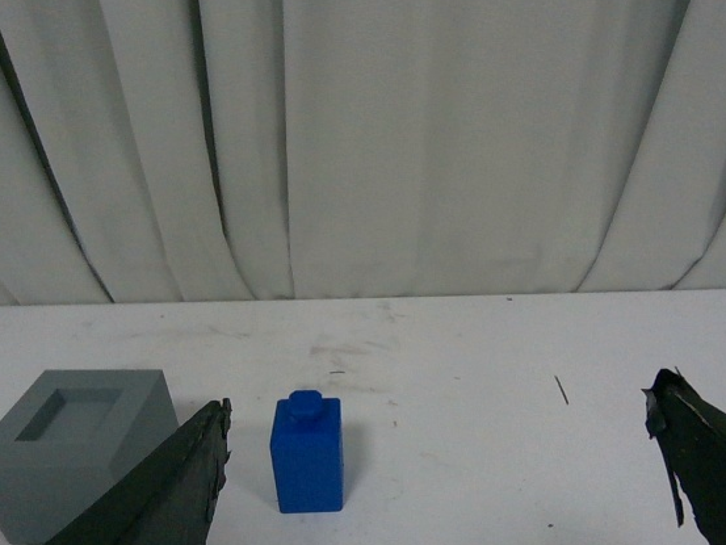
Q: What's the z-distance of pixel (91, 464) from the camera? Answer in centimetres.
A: Roughly 31.2 cm.
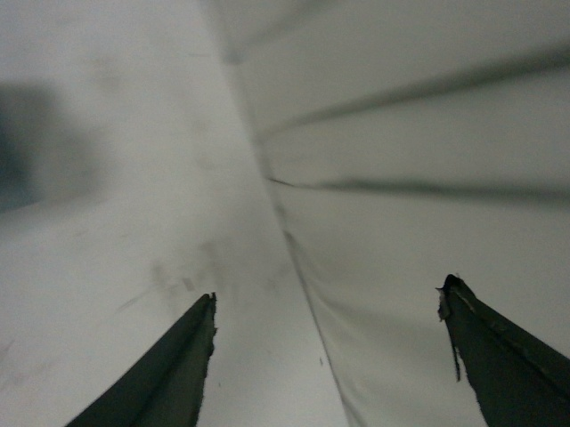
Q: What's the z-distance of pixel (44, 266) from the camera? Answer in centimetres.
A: Roughly 27.0 cm.
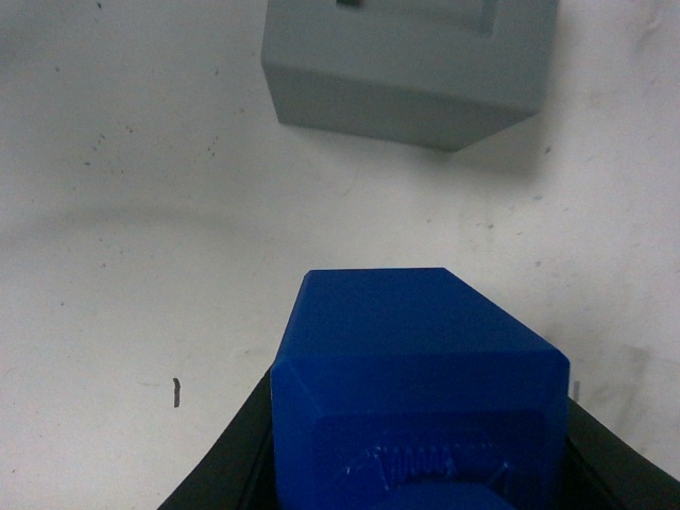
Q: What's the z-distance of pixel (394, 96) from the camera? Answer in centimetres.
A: Roughly 14.0 cm.
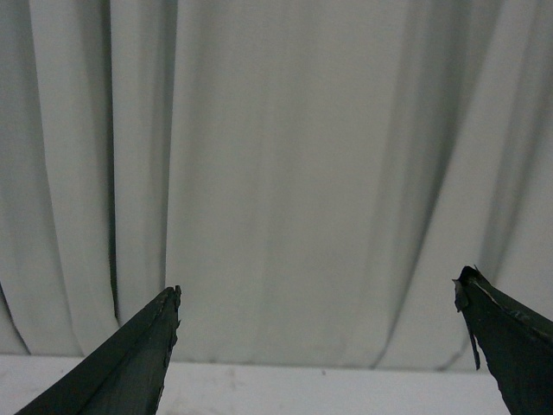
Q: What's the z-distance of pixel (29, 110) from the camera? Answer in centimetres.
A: Roughly 39.1 cm.
